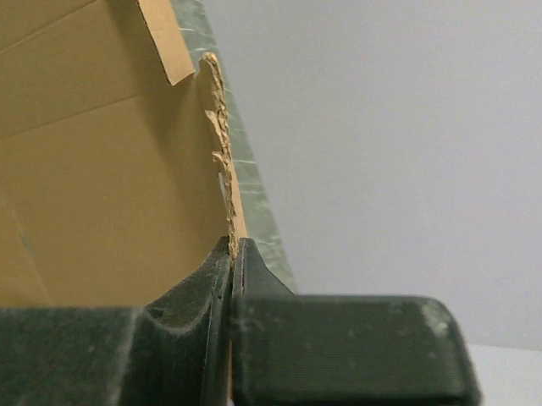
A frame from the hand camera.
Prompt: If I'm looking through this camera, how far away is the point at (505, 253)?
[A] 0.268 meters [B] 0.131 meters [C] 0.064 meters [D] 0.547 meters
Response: [D]

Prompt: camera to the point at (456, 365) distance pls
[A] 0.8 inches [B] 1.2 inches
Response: [B]

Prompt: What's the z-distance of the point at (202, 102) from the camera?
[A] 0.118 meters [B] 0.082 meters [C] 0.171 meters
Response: [C]

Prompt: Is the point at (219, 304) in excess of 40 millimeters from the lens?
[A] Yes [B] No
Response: [A]

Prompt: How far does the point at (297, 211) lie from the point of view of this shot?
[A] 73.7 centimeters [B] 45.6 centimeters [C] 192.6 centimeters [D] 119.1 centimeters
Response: [A]

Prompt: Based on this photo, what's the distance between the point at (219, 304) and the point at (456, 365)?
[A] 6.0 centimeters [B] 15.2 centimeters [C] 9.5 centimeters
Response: [A]

